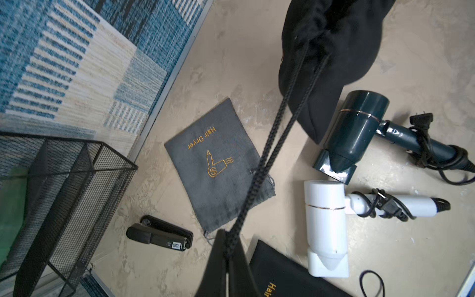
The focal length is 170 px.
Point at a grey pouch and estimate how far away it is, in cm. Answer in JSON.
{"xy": [213, 154], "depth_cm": 42.1}
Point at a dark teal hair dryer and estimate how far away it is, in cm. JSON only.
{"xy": [360, 123], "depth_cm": 29.2}
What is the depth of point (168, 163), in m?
0.458
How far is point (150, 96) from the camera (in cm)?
48.9
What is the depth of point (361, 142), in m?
0.292
